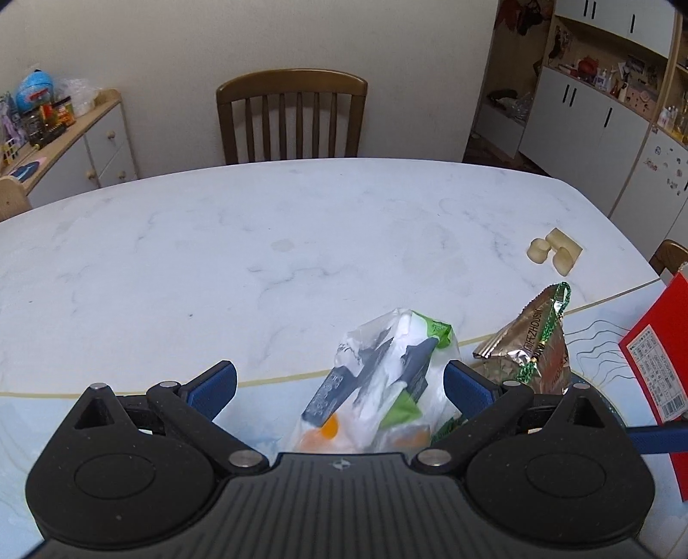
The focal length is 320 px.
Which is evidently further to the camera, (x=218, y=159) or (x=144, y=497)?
(x=218, y=159)

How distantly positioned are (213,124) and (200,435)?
41.75 inches

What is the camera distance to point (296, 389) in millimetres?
198

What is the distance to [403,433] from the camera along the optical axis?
5.69 inches

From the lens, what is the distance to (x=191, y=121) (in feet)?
2.799

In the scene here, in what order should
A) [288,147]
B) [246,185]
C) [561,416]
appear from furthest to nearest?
1. [288,147]
2. [246,185]
3. [561,416]

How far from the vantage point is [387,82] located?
3.051 feet

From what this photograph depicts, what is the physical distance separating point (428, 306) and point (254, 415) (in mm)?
156

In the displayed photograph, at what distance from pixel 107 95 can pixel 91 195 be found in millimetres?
652

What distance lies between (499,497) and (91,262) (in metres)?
0.361

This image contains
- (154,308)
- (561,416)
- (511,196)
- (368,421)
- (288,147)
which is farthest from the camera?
(288,147)

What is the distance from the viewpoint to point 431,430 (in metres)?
0.147

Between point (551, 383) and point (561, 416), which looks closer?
point (561, 416)

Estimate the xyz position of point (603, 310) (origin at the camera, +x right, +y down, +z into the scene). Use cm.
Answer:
(29.1, 2.7, 26.7)

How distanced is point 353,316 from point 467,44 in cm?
117.1

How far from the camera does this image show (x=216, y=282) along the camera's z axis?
255 mm

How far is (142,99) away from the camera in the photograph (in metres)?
0.732

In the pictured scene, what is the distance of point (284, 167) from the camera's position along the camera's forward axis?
1.282 feet

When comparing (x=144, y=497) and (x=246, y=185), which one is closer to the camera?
(x=144, y=497)

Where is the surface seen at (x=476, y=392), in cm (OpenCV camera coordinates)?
(4.9, 3.8, 10.4)

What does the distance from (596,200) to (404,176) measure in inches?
79.56

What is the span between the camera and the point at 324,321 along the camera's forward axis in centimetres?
23.7

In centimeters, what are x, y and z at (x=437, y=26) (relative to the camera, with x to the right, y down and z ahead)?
(32.9, -87.8, 78.8)
